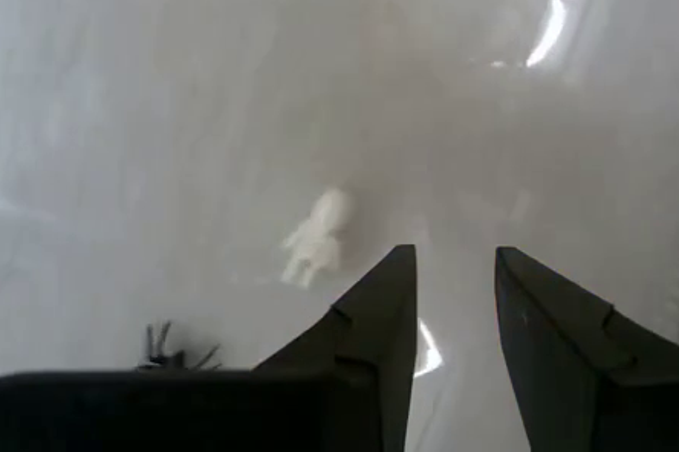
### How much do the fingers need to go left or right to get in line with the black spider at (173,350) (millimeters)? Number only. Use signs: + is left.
+99

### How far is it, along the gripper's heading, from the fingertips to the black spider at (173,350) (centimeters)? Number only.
5

